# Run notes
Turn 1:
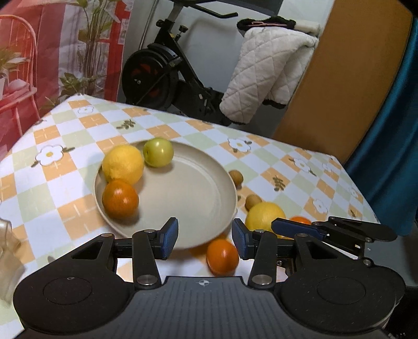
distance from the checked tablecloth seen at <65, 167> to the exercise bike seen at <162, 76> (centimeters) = 98.9
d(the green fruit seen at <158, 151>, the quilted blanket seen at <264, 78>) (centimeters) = 63.5
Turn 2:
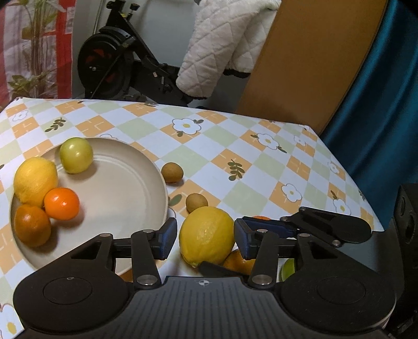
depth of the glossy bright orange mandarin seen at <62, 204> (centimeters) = 15.6
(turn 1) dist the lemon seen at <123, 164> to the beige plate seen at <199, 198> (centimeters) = 11.6
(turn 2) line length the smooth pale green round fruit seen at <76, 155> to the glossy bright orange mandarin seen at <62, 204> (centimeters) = 6.7
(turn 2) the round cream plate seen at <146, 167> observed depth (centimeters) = 23.5
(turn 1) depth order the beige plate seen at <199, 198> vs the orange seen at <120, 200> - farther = beige plate
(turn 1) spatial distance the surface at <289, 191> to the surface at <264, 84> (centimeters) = 54.2
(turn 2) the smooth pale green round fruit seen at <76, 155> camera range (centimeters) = 19.6
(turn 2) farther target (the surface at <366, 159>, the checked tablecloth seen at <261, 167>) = surface at <366, 159>
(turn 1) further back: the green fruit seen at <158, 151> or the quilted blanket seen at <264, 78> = quilted blanket
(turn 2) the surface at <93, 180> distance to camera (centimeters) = 21.8
